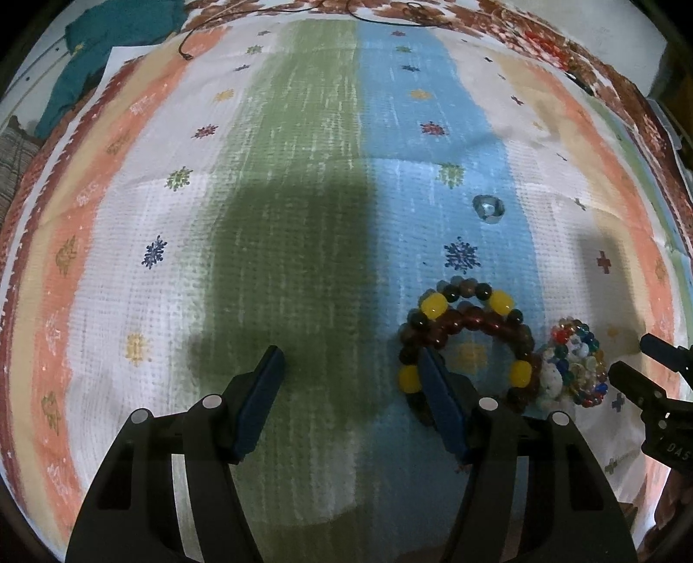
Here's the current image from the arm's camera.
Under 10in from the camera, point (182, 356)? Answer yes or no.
yes
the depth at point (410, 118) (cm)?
Somewhere near 18.3cm.
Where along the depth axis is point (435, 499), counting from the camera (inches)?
4.0in, roughly.
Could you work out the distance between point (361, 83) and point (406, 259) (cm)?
The distance is about 18.5cm.
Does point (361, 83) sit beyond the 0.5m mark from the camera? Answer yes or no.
no
